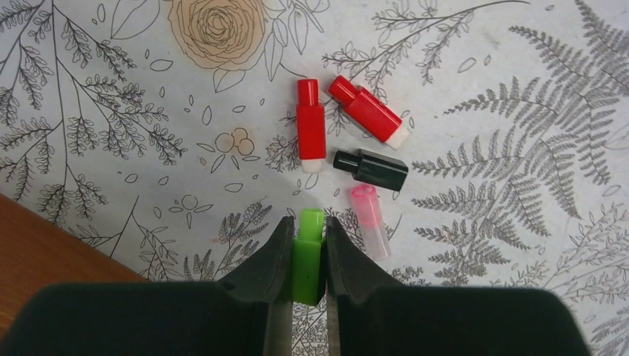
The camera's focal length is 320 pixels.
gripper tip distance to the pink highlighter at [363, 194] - 28 millimetres
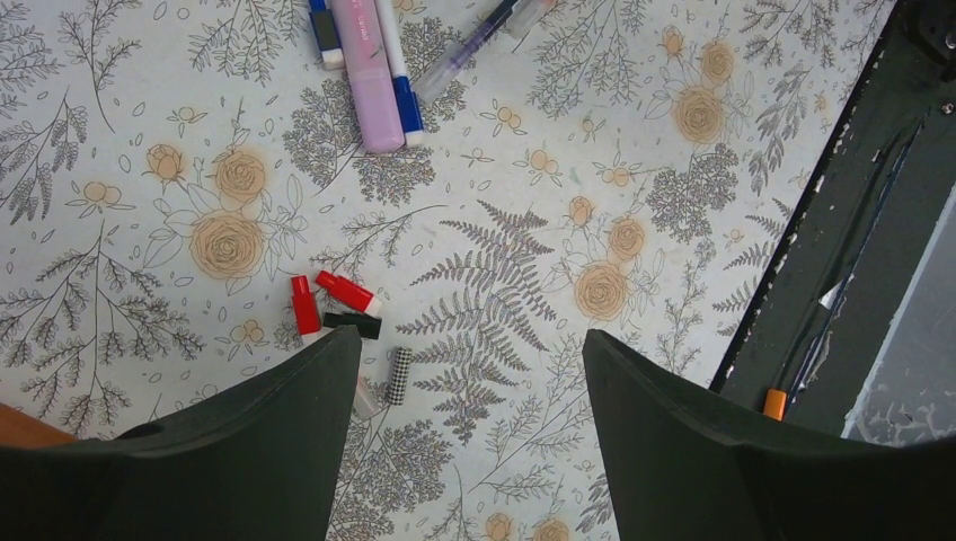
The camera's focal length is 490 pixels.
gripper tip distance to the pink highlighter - 194 millimetres
